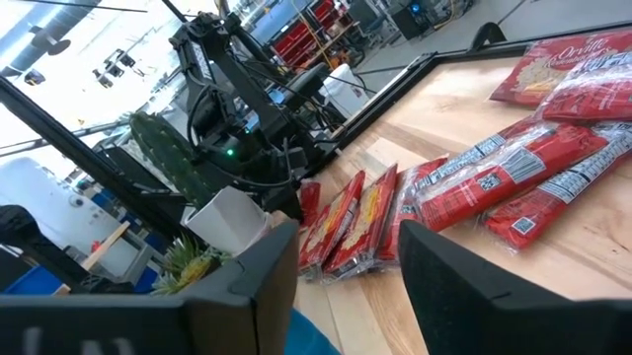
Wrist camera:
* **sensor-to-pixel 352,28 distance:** 4.51 m
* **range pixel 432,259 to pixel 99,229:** 4.16 m
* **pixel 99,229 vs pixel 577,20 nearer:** Pixel 577,20
